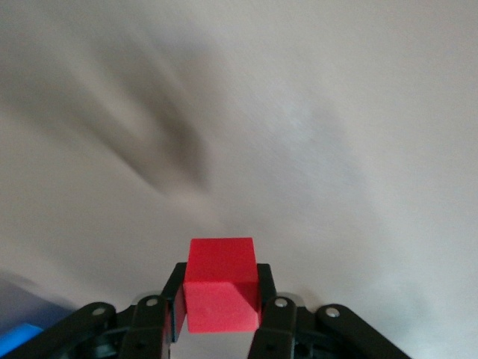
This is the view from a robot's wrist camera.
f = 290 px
> How far is the small matte red cube at <221, 280> from where the picture was taken? Measure in centimetres.
Approximately 13.8 centimetres.
> is the small matte red cube at <221, 280> thinner than 2 centimetres across
no
